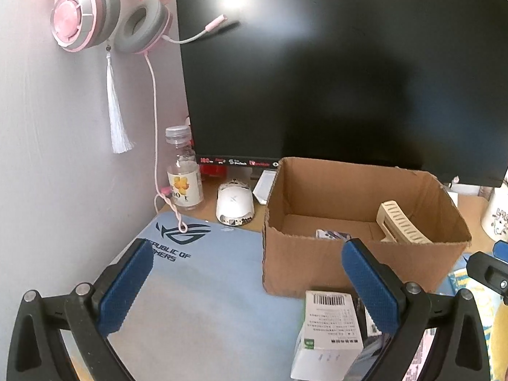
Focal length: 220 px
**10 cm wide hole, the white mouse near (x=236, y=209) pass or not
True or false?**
True.

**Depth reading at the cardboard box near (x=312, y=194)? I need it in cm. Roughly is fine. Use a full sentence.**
Judging by eye, the cardboard box near (x=312, y=194) is 32 cm from the camera.

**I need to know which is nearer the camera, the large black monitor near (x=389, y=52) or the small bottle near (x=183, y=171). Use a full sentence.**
From the camera's viewpoint, the closer of the large black monitor near (x=389, y=52) and the small bottle near (x=183, y=171) is the large black monitor.

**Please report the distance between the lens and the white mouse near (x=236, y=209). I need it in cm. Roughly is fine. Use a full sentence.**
The white mouse near (x=236, y=209) is at a depth of 35 cm.

